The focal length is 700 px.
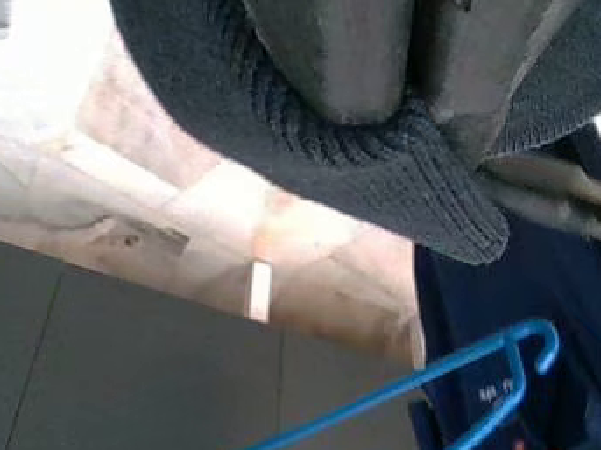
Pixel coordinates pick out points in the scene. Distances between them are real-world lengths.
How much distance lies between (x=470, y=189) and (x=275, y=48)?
0.089ft

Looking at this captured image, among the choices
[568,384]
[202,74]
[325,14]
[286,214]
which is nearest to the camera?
[325,14]

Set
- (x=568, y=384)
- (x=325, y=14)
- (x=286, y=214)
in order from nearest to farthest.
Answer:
1. (x=325, y=14)
2. (x=568, y=384)
3. (x=286, y=214)

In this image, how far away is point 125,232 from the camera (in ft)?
4.16

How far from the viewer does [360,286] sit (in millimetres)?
1379

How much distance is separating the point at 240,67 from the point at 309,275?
128.1 centimetres

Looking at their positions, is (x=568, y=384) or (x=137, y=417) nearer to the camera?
(x=568, y=384)

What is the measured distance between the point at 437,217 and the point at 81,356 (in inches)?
36.60

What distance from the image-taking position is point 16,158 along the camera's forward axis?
1.14m

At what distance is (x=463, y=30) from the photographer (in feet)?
0.21

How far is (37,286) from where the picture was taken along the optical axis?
980 millimetres

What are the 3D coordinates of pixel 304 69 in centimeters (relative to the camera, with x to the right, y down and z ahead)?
(0.0, -1.6, 7.0)

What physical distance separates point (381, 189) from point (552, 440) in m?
0.59

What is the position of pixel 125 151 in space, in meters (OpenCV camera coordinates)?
(-0.280, -0.119, 1.130)

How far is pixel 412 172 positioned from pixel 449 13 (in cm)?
1.8

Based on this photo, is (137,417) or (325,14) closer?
(325,14)

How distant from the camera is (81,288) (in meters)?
1.01

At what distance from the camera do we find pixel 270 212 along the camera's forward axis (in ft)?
4.03

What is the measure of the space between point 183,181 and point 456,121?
1126 millimetres

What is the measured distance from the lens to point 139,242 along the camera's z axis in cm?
128.8

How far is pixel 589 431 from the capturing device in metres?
0.56

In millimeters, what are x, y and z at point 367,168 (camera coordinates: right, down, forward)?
(7, -6, 74)

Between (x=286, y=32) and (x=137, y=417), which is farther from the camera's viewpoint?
(x=137, y=417)
